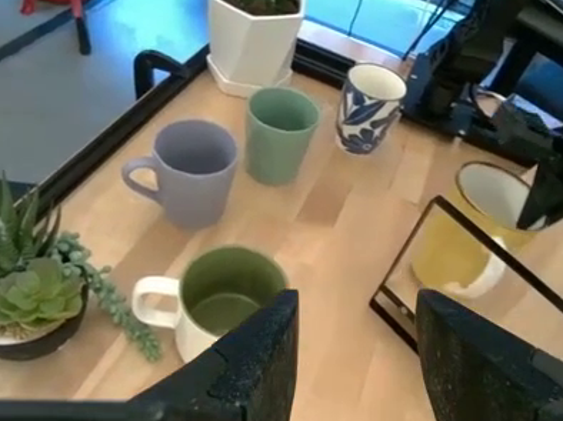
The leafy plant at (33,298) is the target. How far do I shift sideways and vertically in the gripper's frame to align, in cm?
Left by 23.0 centimeters, then down by 12.1 centimeters.

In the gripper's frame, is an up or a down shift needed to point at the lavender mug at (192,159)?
Down.

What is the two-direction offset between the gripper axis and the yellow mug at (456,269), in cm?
Right by 12.1 centimeters, then down by 12.8 centimeters.

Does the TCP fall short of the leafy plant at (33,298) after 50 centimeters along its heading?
No.

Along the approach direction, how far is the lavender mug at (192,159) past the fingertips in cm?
About 41.7 centimeters.

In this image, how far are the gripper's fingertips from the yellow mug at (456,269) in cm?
About 34.0 centimeters.

